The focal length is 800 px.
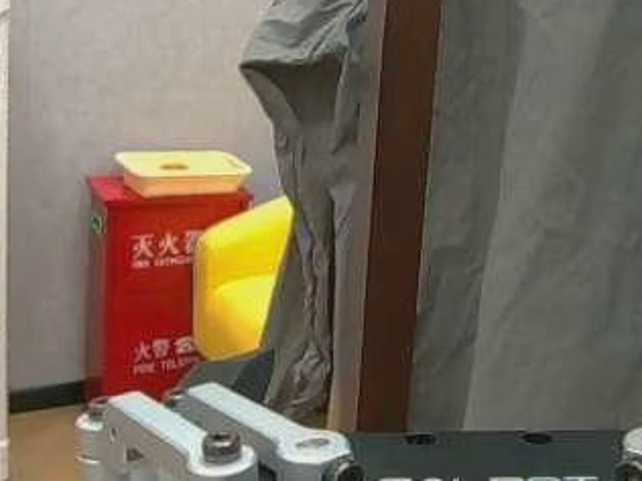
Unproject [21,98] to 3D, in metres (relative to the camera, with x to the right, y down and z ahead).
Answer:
(-0.645, -0.312, 1.810)

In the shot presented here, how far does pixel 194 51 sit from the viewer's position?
6.485 feet

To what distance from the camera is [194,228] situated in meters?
1.794

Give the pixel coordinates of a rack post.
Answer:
[401, 47]

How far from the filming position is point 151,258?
5.851 ft

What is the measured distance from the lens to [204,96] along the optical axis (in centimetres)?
201.3

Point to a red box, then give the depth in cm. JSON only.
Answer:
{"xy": [163, 279], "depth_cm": 179.9}

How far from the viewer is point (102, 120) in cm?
192.8

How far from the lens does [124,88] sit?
76.11 inches

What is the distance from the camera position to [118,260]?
176.0cm

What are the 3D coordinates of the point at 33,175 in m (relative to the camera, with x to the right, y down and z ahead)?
(-0.640, -0.149, 1.884)

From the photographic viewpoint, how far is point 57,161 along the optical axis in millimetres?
1904
